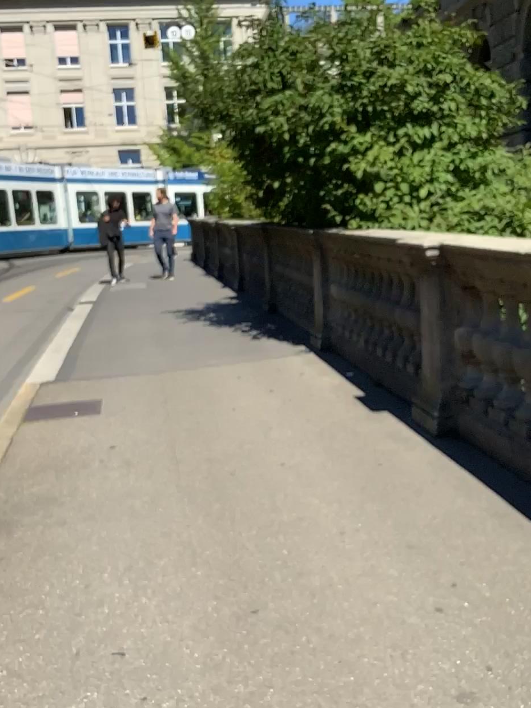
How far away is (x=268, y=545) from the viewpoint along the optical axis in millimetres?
3634

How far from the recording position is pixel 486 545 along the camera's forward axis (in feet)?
11.3

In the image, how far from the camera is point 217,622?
3027 millimetres

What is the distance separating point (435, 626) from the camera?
286 centimetres

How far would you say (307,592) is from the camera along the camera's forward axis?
10.5ft

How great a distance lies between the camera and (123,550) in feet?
12.1

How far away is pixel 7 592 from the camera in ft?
11.0

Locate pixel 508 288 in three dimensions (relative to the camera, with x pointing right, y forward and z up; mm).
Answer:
(1070, 4082, 287)

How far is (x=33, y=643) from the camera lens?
9.74 ft

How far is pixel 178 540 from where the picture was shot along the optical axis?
12.3ft
